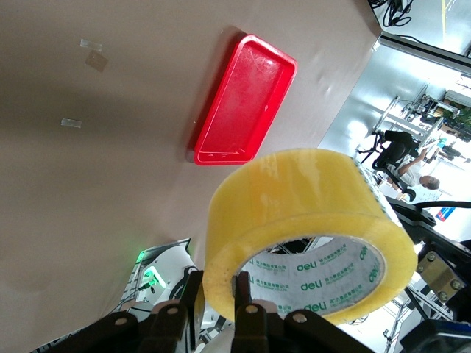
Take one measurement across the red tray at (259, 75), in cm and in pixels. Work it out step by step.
Actual span ≈ 34.5 cm
Edge pixels: (214, 165), (272, 46)
Apparent span = sqrt((272 - 214)^2 + (165 - 46)^2) = 132 px
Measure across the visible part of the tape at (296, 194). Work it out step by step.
Actual span ≈ 9.2 cm
Edge pixels: (207, 231), (410, 240)
Apparent span = sqrt((410 - 207)^2 + (240 - 231)^2) = 203 px
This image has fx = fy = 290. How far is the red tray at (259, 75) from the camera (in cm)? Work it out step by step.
Depth = focal length * actual span / apparent span = 290 * 34.5 / 132 = 75.8 cm
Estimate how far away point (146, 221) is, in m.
0.779
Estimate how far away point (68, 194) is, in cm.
55.9
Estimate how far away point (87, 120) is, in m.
0.502
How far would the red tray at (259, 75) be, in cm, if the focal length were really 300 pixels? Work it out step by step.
Depth = focal length * actual span / apparent span = 300 * 34.5 / 132 = 78.4 cm
